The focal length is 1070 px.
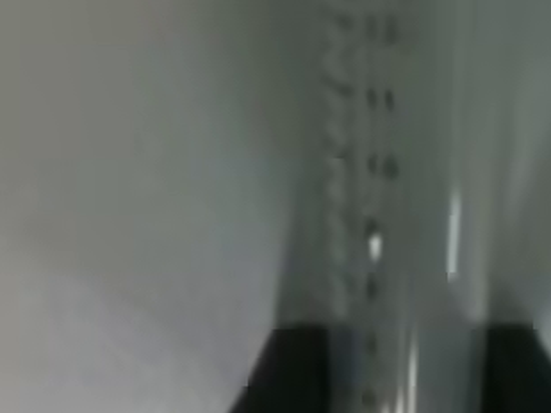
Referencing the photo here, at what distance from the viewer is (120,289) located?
119 mm

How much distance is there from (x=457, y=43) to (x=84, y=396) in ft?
0.193

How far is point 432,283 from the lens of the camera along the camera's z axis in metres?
0.113

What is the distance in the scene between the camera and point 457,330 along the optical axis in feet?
0.375

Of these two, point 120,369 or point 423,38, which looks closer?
point 423,38

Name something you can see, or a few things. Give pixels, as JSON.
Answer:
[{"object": "test tube", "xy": [387, 57]}]

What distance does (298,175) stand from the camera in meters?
0.110

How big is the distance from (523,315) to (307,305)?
23 millimetres

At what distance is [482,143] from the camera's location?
0.106 meters

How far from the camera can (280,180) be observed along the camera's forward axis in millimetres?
111

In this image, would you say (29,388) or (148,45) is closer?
(148,45)

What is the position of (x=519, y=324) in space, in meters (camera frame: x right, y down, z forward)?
(0.026, 0.013, 0.114)

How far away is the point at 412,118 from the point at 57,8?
1.44 inches

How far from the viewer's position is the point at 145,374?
0.405ft

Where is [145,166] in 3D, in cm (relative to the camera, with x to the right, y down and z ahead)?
(-1.3, -0.4, 11.2)

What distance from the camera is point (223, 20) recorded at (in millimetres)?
104

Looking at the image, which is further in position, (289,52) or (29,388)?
(29,388)
